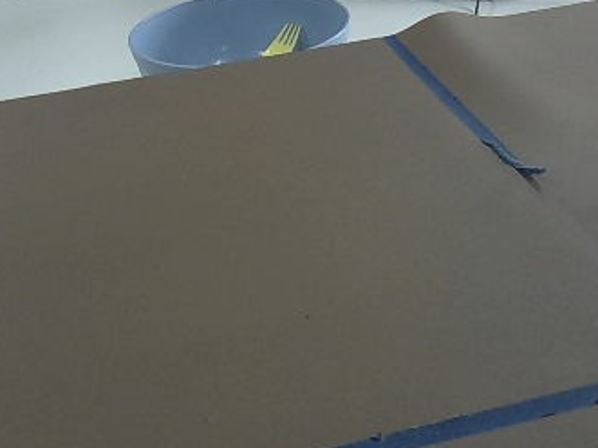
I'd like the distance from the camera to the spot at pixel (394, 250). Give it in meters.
The camera is 0.417 m from the spot at pixel (394, 250).
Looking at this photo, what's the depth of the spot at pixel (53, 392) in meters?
Its depth is about 0.354 m.
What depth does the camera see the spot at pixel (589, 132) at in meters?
I'd say 0.500 m.
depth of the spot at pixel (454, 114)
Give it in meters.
0.536 m or so.
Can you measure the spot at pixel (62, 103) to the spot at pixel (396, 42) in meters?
Just about 0.256 m.
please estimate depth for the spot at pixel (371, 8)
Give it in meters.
Close to 1.012 m.
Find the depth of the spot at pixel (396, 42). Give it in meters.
0.644 m from the camera.
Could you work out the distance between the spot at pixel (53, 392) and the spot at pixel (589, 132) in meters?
Estimated: 0.336 m.
